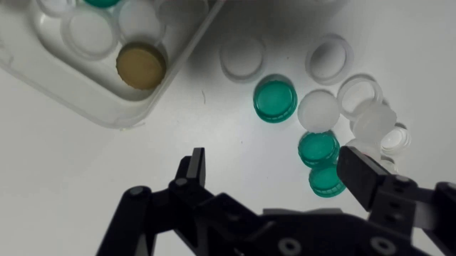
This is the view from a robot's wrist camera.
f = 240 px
Operator: Grasp planning: width of the green cap near 274,96? Tell me briefly.
Robot: Around 4.1 cm across.
Operator: What's the 3D distance the gold lid near 141,63 to the container near 81,82? Tell me briefly.
Robot: About 6.1 cm apart.
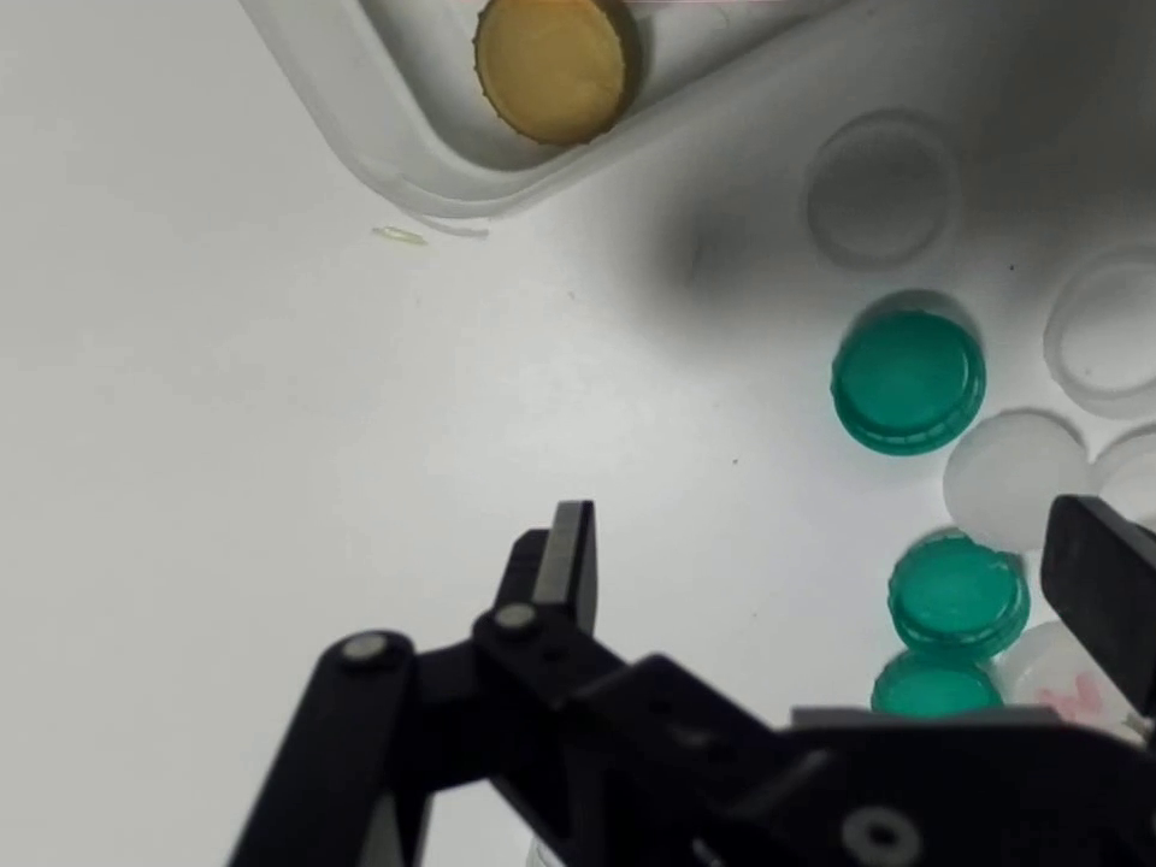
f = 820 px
Operator: Grasp planning: width of the green lid near 910,359? Tell me briefly.
Robot: Around 4.1 cm across.
Operator: What's the 3D distance the green lid near 910,359 to the green cap near 927,688? Tell me briefly.
Robot: About 10.8 cm apart.
